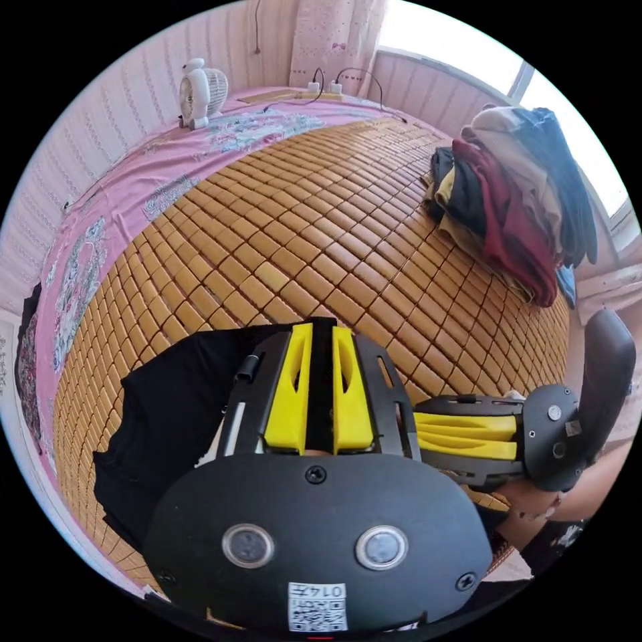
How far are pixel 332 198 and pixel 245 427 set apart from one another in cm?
31.7

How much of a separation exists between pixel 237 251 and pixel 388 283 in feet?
0.67

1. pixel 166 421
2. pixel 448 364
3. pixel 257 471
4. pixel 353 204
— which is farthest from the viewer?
pixel 353 204

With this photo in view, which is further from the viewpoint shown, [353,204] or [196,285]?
[353,204]

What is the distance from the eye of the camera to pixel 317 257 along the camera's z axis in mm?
230

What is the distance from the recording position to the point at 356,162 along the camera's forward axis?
298 millimetres

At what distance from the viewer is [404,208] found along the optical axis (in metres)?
0.27

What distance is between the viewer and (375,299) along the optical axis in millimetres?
222

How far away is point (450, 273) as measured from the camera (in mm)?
243

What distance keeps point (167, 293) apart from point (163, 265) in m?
0.05

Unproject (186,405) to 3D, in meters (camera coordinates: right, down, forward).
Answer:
(-0.152, 0.087, 0.167)

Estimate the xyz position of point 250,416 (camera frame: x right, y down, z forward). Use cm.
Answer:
(-2.8, 3.5, 6.6)

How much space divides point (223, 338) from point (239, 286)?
6.7 centimetres

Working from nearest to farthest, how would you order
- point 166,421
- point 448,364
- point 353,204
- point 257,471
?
1. point 257,471
2. point 166,421
3. point 448,364
4. point 353,204

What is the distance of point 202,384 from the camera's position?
6.88 inches

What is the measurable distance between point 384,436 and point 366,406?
0.01 meters

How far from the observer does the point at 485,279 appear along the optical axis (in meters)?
0.25

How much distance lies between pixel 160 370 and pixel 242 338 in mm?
116

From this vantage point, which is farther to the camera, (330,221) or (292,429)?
(330,221)

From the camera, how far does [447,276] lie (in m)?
0.24

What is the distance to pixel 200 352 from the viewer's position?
18.2 centimetres

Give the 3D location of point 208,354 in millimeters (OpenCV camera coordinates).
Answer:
(-124, 29, 183)

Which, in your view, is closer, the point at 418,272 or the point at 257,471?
the point at 257,471
